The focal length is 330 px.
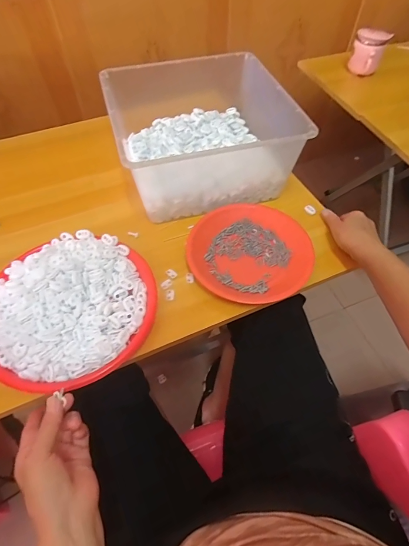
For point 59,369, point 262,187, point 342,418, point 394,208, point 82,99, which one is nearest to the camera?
point 59,369

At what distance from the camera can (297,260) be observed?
511mm

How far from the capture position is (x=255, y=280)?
508mm

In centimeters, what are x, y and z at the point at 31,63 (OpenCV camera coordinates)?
(-41.1, -49.6, 77.7)

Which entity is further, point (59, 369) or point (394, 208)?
point (394, 208)

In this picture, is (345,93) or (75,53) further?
(345,93)

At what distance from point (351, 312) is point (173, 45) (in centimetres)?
90.0

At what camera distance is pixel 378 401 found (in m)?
0.638

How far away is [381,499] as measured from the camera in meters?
0.413

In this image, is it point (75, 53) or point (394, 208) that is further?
point (394, 208)

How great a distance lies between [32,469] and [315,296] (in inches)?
38.40

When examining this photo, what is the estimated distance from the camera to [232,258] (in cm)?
52.8

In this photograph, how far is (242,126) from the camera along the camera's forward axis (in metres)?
0.682

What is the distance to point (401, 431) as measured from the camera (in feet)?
1.258

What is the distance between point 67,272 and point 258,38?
85.8cm

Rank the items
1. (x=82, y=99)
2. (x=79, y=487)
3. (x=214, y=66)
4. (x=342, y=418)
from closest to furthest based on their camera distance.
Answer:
(x=79, y=487)
(x=342, y=418)
(x=214, y=66)
(x=82, y=99)

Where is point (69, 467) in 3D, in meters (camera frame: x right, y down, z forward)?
(-0.143, 0.205, 0.345)

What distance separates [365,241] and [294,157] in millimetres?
174

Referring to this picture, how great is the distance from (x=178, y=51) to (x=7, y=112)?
46.9 cm

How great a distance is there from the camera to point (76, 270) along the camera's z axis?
47.4cm

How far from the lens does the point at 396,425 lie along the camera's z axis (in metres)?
0.389

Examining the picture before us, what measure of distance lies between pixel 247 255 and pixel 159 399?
55.2cm

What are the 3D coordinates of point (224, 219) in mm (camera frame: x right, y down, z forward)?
(34, -91, 560)
